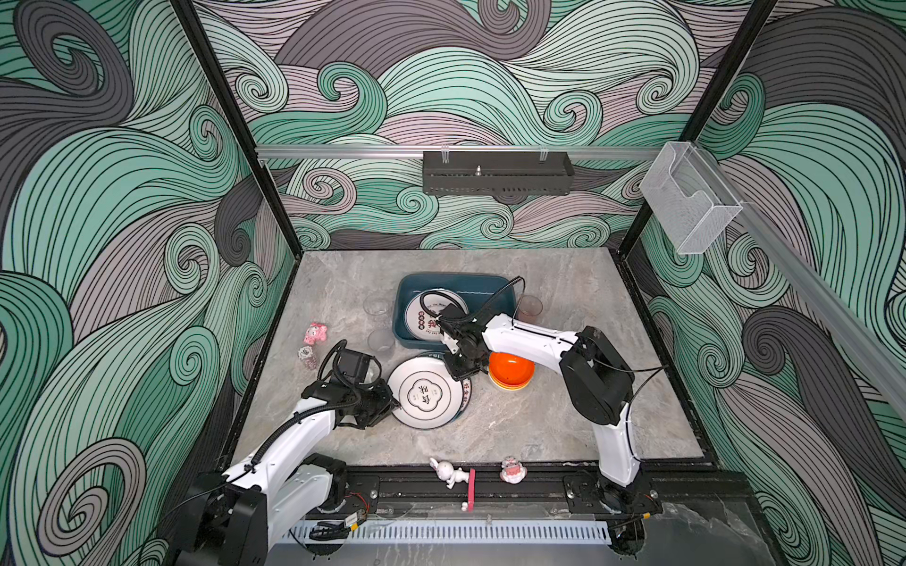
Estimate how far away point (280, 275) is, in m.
1.167
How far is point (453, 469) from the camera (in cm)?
76.0
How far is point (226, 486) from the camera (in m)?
0.427
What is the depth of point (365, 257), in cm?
123.7
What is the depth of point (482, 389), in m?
0.913
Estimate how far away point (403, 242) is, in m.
1.257
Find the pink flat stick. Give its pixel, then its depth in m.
(472, 472), 0.739 m
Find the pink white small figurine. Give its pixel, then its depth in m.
(513, 471), 0.749 m
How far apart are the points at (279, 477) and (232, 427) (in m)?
0.554
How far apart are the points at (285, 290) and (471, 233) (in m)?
0.683
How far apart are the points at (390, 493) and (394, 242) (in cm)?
79.1
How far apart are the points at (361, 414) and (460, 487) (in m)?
0.271
